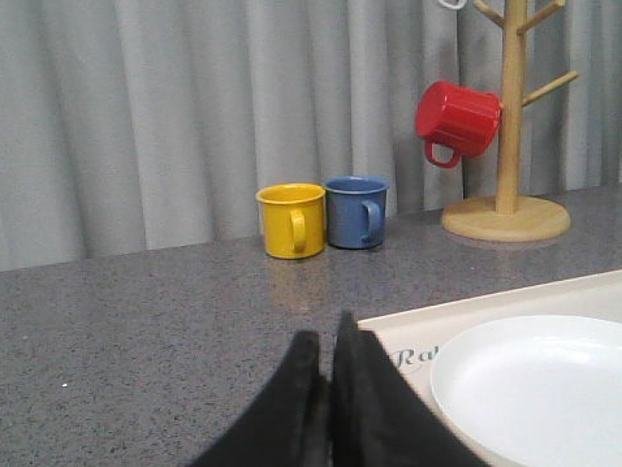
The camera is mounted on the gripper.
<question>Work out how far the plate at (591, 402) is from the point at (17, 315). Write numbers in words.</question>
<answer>Fifty centimetres.</answer>
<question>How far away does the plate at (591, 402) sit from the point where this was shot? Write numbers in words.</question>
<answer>Forty-one centimetres.</answer>
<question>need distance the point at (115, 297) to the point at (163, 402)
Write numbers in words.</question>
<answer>Twenty-one centimetres.</answer>
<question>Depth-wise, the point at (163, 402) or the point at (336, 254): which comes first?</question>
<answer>The point at (163, 402).</answer>
